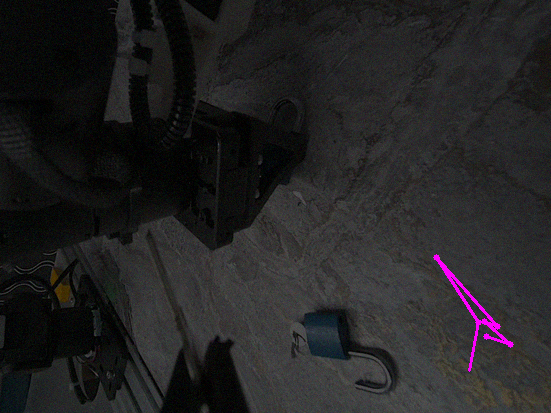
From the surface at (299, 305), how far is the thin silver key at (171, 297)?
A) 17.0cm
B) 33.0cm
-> A) 17.0cm
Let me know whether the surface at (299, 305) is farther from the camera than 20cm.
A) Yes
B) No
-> A) Yes
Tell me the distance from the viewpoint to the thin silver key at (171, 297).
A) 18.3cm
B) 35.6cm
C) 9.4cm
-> B) 35.6cm
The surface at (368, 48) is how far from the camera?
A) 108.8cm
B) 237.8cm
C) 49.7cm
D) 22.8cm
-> D) 22.8cm
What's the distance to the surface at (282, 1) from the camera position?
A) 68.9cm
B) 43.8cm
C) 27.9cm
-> C) 27.9cm
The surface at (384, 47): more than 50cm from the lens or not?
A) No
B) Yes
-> A) No
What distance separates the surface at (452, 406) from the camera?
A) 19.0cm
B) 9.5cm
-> A) 19.0cm
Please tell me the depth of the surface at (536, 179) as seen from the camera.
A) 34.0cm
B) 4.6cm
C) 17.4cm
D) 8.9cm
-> C) 17.4cm
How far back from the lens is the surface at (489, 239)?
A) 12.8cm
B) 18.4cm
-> B) 18.4cm
